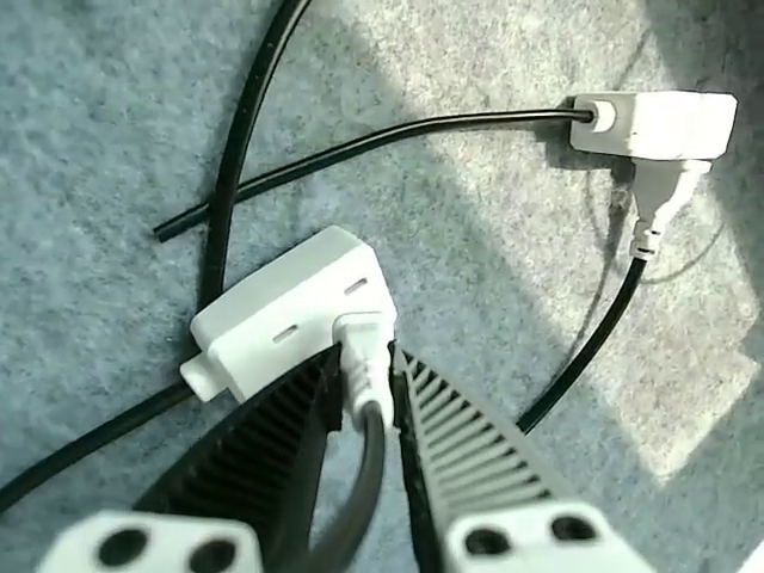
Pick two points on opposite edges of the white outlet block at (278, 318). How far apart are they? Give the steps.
Real size ≈ 5.9 cm
Opposite edges: (180, 373), (377, 263)
Apparent size = √((377 - 180)² + (373 - 263)²) = 226 px
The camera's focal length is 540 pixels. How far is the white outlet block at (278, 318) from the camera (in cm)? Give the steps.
Distance from the camera = focal length · real size / apparent size = 540 · 5.9 / 226 = 14.1 cm
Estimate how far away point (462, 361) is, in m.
0.193
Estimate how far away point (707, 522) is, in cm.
31.0
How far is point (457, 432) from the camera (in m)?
0.097
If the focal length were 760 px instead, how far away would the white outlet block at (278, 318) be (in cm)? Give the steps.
Distance from the camera = focal length · real size / apparent size = 760 · 5.9 / 226 = 19.8 cm
